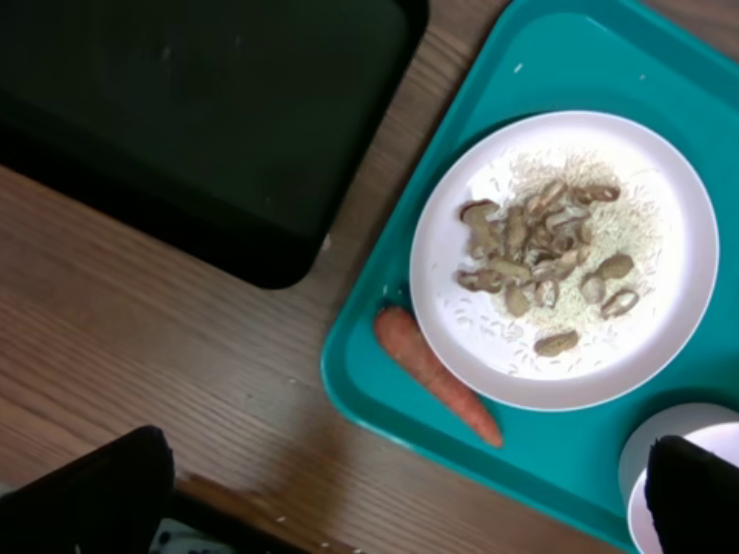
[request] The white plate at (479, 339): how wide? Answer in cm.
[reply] About 18.4 cm, judging by the image.
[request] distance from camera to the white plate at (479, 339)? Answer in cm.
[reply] Somewhere near 32.6 cm.
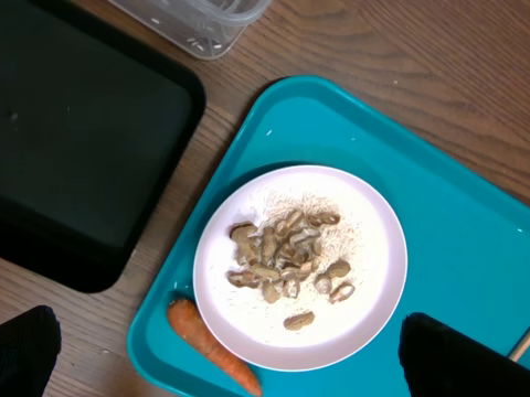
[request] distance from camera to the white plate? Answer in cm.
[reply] Somewhere near 32.8 cm.
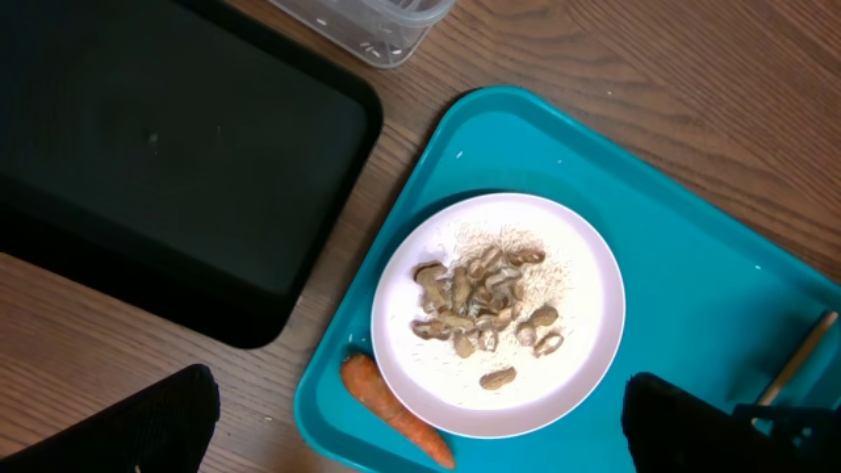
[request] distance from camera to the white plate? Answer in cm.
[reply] Somewhere near 32.4 cm.
